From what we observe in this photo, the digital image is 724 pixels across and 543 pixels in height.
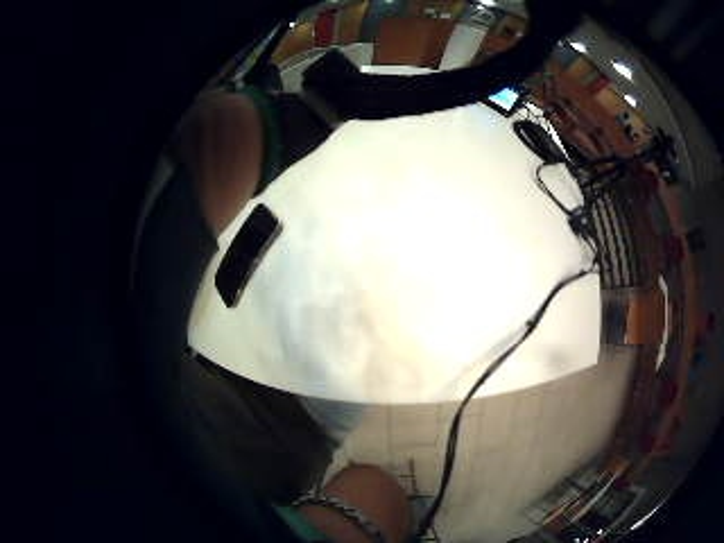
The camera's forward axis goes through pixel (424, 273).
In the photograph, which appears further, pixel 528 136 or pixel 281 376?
pixel 528 136

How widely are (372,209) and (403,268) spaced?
0.286ft

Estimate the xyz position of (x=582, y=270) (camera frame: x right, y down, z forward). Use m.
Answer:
(0.294, -0.006, 0.262)

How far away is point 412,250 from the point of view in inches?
8.83

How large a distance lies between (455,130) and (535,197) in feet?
0.635

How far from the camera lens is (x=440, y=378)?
0.679 feet

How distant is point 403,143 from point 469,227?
0.174 meters

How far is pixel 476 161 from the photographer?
0.879 feet

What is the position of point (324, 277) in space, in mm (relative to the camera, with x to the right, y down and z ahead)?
(-118, 4, 200)

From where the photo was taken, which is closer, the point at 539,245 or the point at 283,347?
the point at 283,347

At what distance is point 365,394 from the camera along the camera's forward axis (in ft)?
0.611

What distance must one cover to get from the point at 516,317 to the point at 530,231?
0.139m

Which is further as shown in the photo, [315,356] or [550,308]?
[550,308]

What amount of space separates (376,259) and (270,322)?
164 millimetres

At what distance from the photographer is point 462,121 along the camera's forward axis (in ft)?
0.937

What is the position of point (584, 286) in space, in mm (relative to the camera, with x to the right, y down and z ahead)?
(320, 25, 278)

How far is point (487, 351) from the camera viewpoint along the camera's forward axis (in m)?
0.223

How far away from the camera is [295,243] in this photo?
19.7 centimetres

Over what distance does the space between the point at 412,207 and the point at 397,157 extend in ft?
0.304

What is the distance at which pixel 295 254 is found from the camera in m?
0.195

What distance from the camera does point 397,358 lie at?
20.1 centimetres
